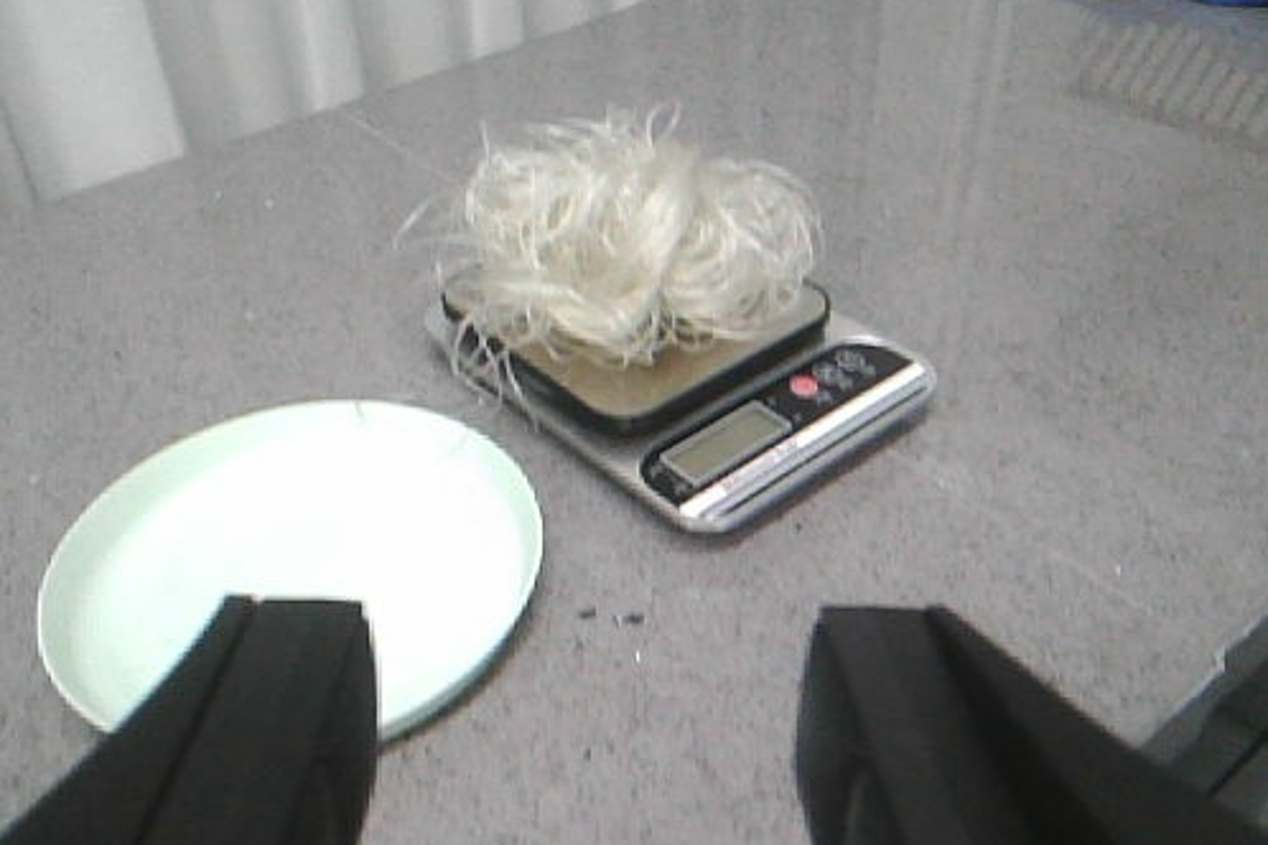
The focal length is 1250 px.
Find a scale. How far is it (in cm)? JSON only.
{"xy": [711, 433], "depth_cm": 50.7}
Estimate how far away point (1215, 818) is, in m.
0.078
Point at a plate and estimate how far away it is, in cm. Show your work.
Location: (383, 505)
Edge pixels: (53, 560), (536, 573)
Size in the image = sqrt((536 - 53)**2 + (573 - 560)**2) = 483 px
Physical size ~ 18.1 cm
Distance from the camera = focal length * physical size / size in the image = 1250 * 18.1 / 483 = 46.8 cm
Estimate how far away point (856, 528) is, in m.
0.490
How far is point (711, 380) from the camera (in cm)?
51.7
